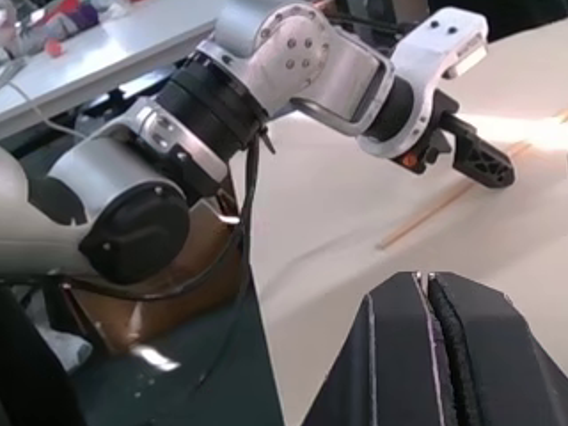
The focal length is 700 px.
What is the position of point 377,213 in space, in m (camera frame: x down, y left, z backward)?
(0.001, -0.077, -0.568)

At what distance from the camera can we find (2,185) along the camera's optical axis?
0.334 meters

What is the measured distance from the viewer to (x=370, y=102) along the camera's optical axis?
45.9 cm

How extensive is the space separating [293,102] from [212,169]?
0.250ft

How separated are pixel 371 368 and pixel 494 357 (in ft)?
0.042

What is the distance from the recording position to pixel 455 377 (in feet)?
0.233

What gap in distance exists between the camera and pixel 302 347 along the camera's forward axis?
471 mm

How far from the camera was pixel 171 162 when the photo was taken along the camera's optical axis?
38.7 centimetres

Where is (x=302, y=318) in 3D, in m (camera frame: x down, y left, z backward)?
(0.075, -0.014, -0.494)

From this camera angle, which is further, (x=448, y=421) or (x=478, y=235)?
(x=478, y=235)

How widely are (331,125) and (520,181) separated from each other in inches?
6.98

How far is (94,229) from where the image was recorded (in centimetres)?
35.8

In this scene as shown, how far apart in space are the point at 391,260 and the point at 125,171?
223 mm

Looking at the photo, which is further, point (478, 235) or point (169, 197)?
point (478, 235)

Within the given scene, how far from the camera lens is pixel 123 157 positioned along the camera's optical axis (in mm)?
380

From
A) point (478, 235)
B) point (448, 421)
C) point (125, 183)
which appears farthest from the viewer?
point (478, 235)

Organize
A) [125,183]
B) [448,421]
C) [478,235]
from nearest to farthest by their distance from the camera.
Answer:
[448,421] < [125,183] < [478,235]

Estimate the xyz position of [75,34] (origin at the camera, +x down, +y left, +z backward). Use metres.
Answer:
(-0.364, 0.423, -1.462)

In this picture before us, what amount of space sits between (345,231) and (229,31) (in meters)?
0.214

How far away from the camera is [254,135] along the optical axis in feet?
1.393

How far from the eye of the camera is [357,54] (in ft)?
1.456
